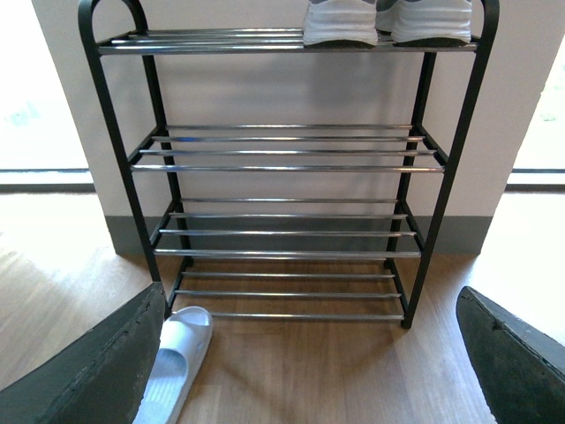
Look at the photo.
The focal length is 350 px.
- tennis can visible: no
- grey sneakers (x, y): (x=388, y=23)
